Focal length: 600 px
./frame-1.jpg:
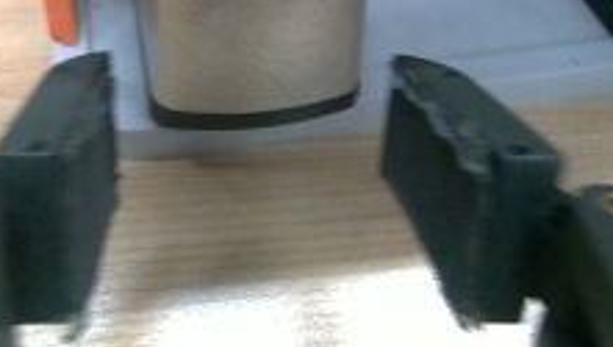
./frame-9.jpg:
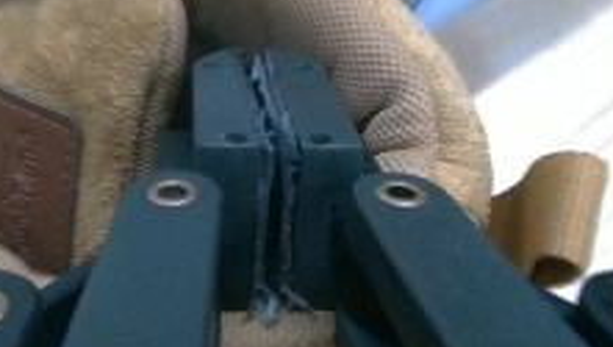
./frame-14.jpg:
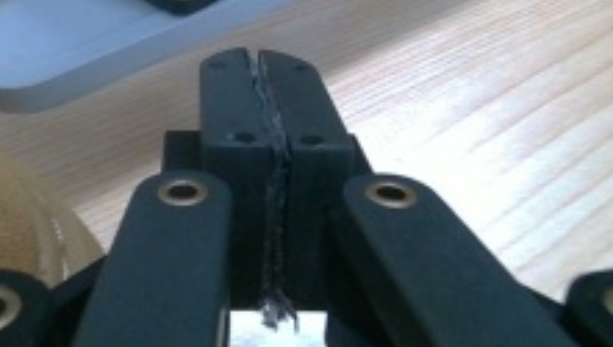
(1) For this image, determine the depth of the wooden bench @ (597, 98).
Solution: 21.5cm
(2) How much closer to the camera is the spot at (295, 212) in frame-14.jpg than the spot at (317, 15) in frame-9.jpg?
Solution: 2.5cm
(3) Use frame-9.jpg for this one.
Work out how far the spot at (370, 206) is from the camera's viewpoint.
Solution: 7.6cm
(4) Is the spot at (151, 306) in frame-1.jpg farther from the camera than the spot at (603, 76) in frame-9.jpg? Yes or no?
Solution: No
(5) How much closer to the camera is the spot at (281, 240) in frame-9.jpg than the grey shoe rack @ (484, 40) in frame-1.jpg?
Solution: 7.9cm
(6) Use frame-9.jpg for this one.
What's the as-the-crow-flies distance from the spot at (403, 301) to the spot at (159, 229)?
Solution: 2.8cm
